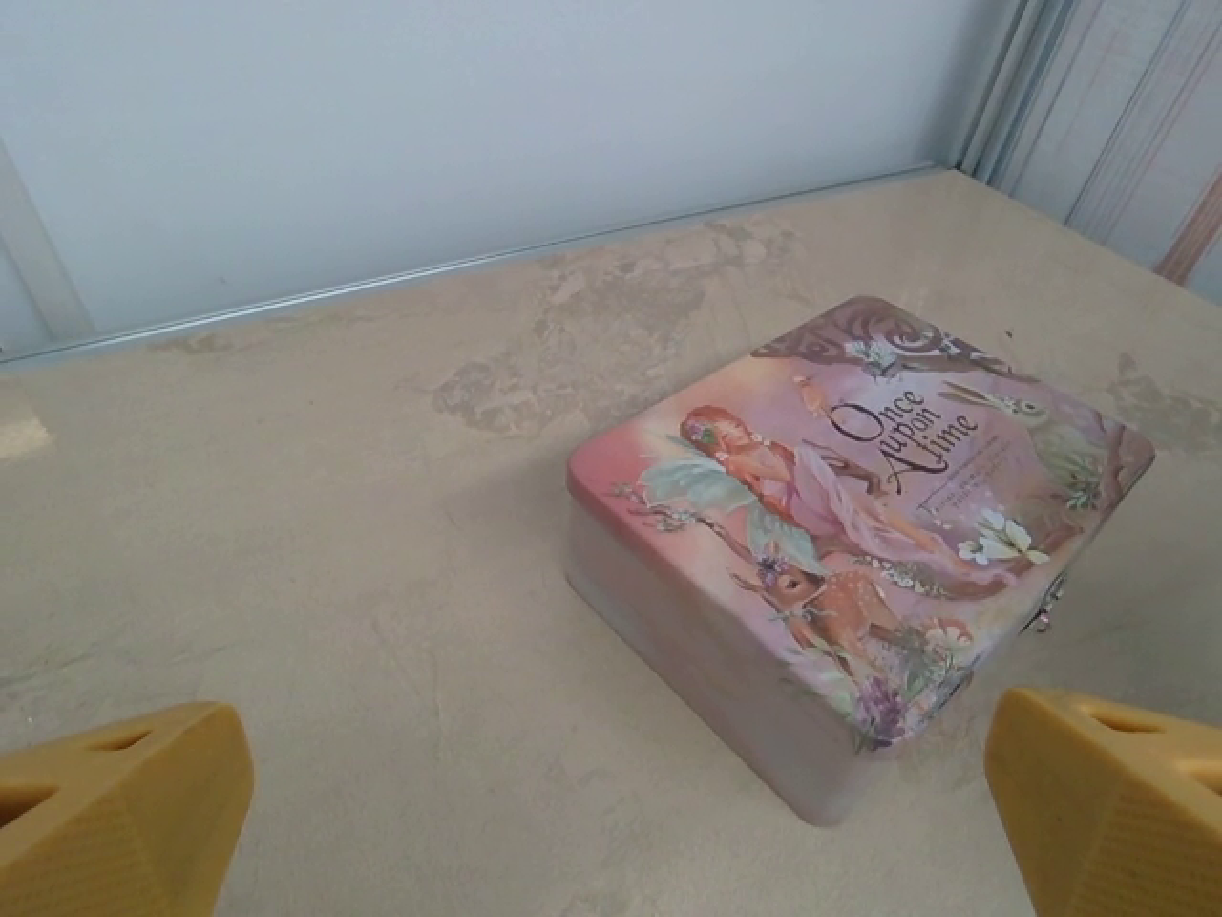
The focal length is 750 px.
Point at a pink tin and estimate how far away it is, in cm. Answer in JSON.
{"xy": [816, 533], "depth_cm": 31.4}
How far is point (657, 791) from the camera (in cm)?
31.6
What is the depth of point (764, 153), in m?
0.81
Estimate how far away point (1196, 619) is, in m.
0.40
